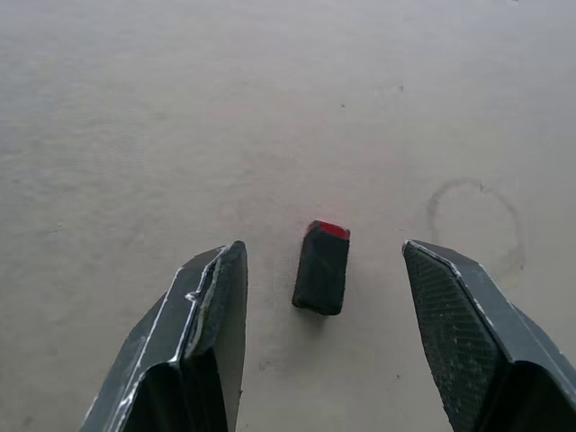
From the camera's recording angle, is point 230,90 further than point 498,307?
Yes

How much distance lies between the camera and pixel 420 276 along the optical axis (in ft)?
0.30

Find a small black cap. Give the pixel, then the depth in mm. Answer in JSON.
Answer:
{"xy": [321, 267], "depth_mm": 122}

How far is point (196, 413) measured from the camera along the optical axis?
0.06 meters

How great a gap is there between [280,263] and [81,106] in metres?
0.09

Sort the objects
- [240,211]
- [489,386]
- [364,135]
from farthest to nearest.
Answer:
[364,135] > [240,211] > [489,386]

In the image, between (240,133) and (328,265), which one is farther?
(240,133)

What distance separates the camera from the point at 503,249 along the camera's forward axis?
160mm

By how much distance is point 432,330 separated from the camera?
0.08 m

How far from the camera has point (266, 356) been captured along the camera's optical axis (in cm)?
11.6

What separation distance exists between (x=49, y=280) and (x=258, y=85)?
10.8 cm

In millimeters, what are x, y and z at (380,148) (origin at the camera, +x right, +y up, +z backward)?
(44, 30, -161)

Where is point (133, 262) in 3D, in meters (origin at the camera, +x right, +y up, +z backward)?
(-0.048, -0.015, -0.112)

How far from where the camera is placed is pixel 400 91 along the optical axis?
17.7 centimetres

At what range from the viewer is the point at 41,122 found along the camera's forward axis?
123 millimetres

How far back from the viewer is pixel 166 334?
61 mm

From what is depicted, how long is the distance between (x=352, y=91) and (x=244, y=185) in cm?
7.6

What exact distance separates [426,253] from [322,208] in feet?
0.19
